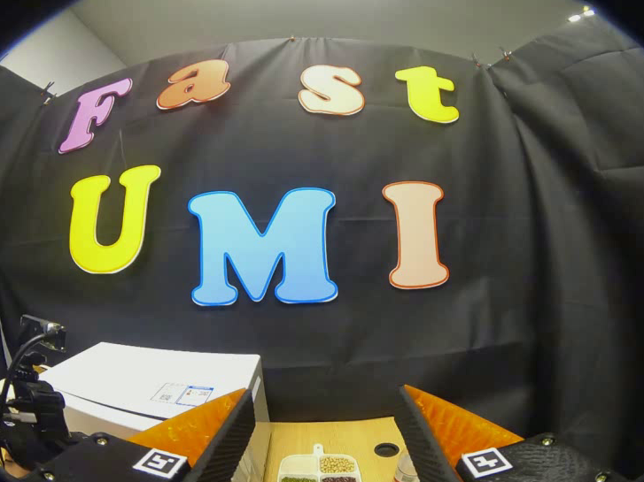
how much deeper in the frame is the spot at [408, 137] than the microwave at [156, 383]
I need it in m. A rough figure will do.
Answer:
Approx. 0.35 m.
how much deeper in the frame is the spot at [442, 75] than the spot at [99, 214]
I need it in m. A rough figure will do.
Answer:
Approx. 0.17 m.
i need the depth for the spot at [442, 357]
I need it in m. A rough figure will do.
Answer:
Approx. 0.59 m.
How far from the camera would you say the spot at [244, 106] is in m? A rough figure will do.
Answer:
Approx. 0.66 m.
Determine whether the spot at [136, 152] is positioned at a distance of less than 0.3 m from the camera. Reply YES or NO.
Answer:
NO.
